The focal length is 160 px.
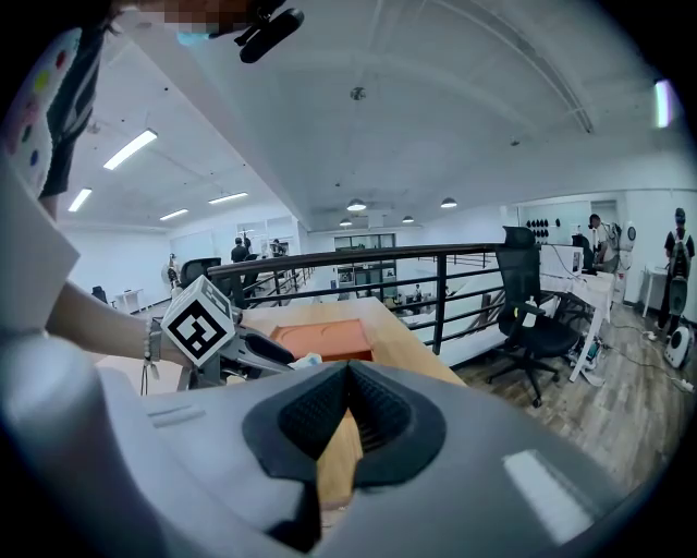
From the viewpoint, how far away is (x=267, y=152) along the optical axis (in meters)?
1.592

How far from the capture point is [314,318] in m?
0.703

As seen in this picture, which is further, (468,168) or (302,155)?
(468,168)

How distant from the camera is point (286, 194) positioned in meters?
2.727

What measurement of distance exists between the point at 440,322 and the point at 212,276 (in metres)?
1.692

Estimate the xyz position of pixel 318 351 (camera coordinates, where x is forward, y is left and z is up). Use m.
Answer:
(0.331, 0.064, -0.154)

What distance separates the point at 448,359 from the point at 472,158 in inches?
212.64

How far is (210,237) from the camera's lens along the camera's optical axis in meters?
4.740

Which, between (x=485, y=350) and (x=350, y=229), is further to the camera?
(x=350, y=229)

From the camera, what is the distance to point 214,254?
490.4 cm

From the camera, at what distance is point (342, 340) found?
0.370 m

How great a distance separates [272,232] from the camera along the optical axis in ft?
17.276

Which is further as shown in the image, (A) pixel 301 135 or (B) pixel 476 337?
(A) pixel 301 135

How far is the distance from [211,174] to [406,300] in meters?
9.930

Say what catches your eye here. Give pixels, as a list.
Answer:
- black railing (436, 274)
- office chair (534, 317)

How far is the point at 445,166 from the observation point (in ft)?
13.325

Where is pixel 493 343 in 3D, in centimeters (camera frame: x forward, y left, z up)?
(126.4, -145.4, -64.5)

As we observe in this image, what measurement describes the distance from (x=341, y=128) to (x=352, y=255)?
339.8 cm
